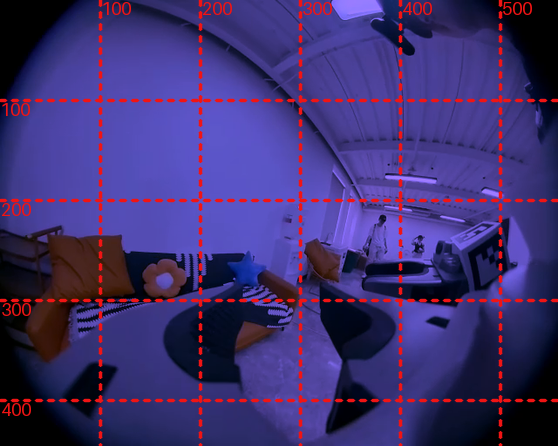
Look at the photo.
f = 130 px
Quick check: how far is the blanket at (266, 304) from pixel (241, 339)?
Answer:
They're about 319 mm apart.
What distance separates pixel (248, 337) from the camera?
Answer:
Somewhere near 615 mm.
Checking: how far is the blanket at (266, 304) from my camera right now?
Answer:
It's 878 mm away.
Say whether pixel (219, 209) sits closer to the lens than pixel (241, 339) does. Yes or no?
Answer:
no
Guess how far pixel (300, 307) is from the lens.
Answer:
I'd say 1421 mm.
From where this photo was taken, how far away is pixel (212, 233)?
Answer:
It's roughly 1045 mm from the lens.
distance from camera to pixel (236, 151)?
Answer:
It's about 1083 mm away.
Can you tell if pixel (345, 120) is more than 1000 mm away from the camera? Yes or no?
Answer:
yes
